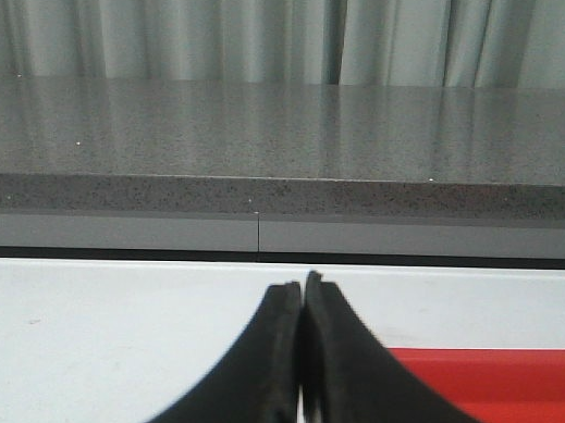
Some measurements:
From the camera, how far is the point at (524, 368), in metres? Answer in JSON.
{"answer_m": 0.380}
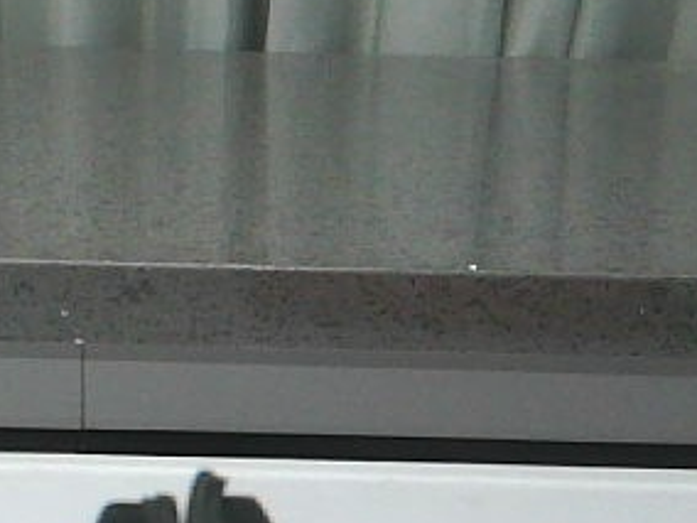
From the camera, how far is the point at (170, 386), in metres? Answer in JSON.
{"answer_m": 0.570}
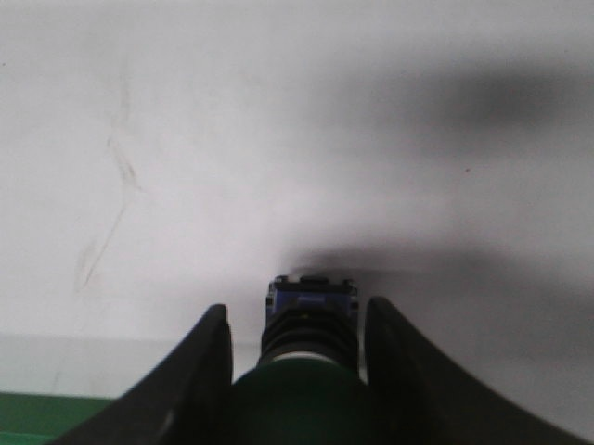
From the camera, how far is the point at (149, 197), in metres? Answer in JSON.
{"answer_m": 0.173}
